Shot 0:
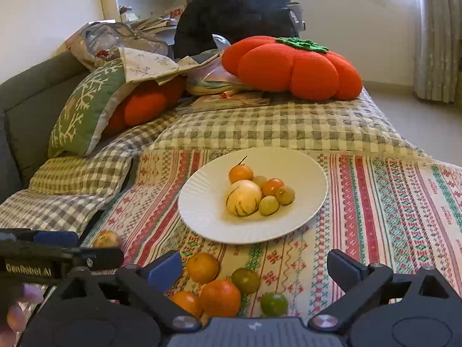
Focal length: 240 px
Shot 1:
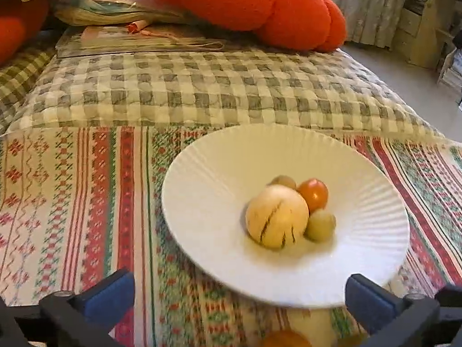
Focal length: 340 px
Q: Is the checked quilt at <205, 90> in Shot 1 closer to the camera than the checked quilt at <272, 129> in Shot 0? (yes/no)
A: yes
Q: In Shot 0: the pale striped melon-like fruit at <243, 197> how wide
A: approx. 4 centimeters
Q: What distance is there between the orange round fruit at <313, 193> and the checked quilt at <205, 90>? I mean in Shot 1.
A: approx. 17 centimeters
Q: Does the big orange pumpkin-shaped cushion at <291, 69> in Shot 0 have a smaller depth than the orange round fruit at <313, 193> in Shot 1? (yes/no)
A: no
